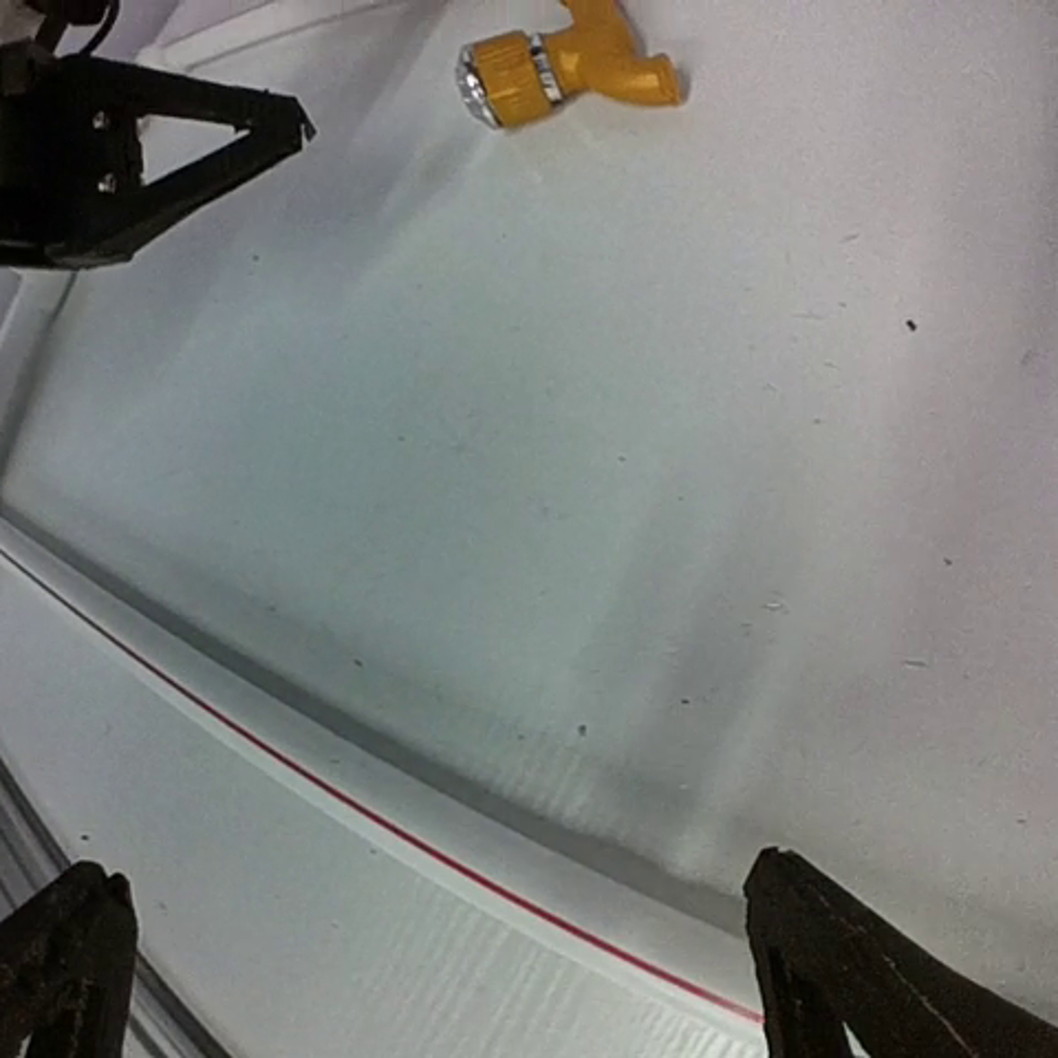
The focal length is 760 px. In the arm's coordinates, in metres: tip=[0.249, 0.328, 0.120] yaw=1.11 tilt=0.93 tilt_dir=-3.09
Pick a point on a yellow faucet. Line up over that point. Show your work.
Yellow faucet: at (516, 76)
Spot straight below the gripper: (689, 827)
Offset right in the picture ≈ -0.021 m
Offset up in the picture ≈ 0.267 m
Picture right, in the arm's axes = (cos(yaw), sin(yaw)) = (cos(1.11), sin(1.11)) = (0.445, 0.896)
Picture up, in the arm's axes = (-sin(yaw), cos(yaw)) = (-0.896, 0.445)
Move = offset right × picture right + offset up × picture up = -0.021 × (0.445, 0.896) + 0.267 × (-0.896, 0.445) = (-0.249, 0.100) m
New position = tip + move = (0.249, 0.328) + (-0.249, 0.100) = (0.000, 0.428) m
Length of the move = √((-0.249)² + 0.100²) = 0.268 m
Lined up to begin with (within 0.02 m)? 0.268 ≥ 0.02, so no
